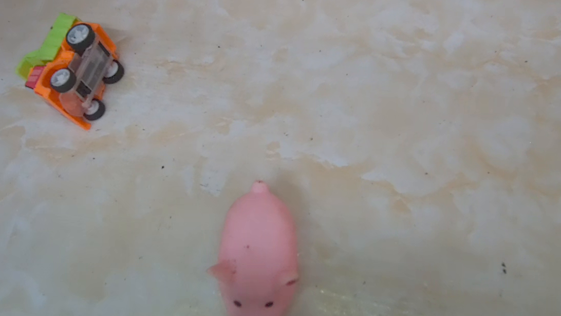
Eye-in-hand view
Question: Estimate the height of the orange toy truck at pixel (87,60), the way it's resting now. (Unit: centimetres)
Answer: 3.0 centimetres

